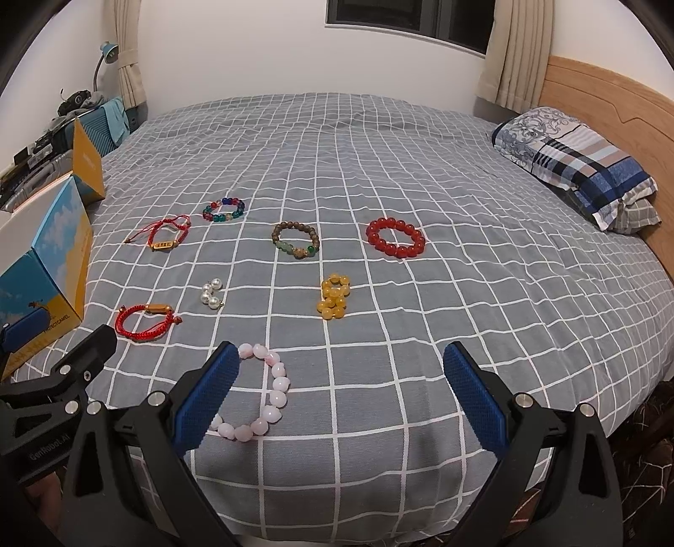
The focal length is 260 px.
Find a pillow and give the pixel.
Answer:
(577, 166)

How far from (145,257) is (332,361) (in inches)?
10.85

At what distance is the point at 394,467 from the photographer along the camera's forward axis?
5.27 inches

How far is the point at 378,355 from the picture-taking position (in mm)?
198

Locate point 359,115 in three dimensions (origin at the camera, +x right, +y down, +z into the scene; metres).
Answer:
(0.053, -0.587, 0.831)

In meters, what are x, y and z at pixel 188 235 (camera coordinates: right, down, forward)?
(-0.209, -0.052, 0.300)

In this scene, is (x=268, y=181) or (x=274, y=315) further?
(x=268, y=181)

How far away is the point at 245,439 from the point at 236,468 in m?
0.023

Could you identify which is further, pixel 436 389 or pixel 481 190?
pixel 481 190

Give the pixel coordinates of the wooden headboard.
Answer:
[611,101]

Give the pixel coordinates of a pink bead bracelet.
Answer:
(263,394)

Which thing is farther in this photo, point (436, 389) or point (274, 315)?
point (274, 315)

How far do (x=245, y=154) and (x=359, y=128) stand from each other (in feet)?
1.386

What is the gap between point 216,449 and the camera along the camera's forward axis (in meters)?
0.129

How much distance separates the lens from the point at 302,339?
0.207 m

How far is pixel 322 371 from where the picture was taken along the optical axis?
0.184 meters

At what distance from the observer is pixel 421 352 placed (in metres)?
0.204

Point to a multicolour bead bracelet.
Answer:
[223, 209]

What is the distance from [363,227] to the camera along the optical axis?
0.334 m

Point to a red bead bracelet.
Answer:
(395,238)

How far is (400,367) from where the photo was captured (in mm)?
191

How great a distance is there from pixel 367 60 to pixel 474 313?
1.193 meters

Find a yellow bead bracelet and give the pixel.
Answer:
[334, 297]
